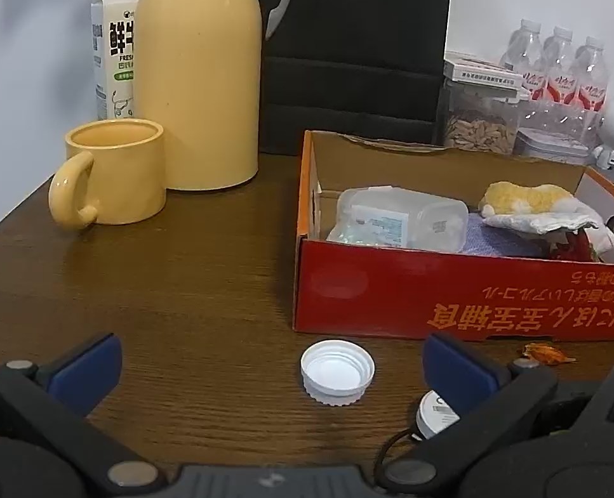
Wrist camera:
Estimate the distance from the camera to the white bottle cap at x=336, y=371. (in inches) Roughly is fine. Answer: 10
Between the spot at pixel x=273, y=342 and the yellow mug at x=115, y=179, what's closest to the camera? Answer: spot at pixel x=273, y=342
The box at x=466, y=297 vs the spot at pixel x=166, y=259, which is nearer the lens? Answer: box at x=466, y=297
